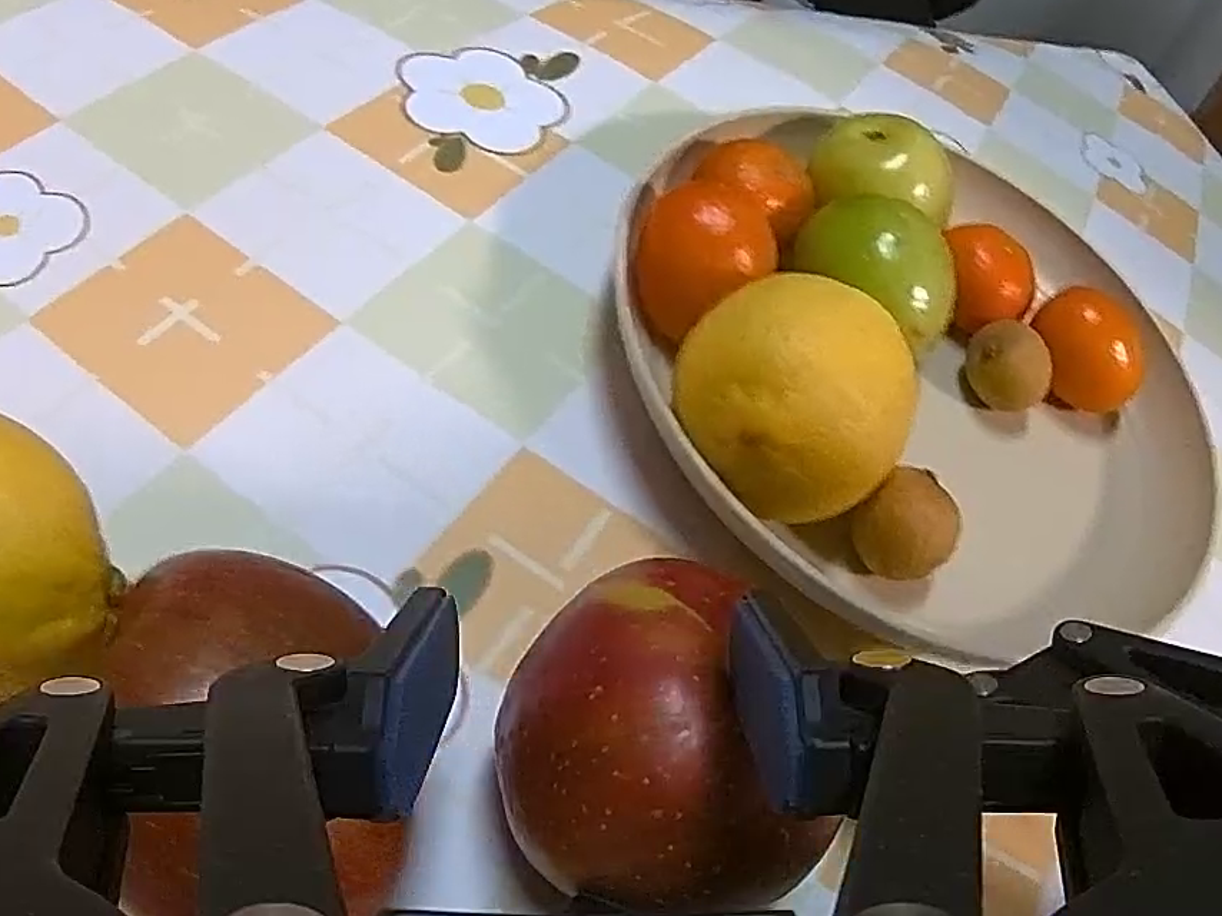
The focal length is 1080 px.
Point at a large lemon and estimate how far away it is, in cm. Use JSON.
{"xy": [796, 387], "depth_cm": 22.4}
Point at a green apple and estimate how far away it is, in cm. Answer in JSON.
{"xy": [876, 245], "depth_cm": 27.4}
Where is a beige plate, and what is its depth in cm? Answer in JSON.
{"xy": [1082, 517], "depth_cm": 29.4}
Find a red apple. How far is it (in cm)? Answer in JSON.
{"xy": [628, 787], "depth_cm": 14.7}
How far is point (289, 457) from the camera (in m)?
0.237
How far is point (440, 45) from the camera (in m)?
0.355
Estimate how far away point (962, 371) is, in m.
0.317
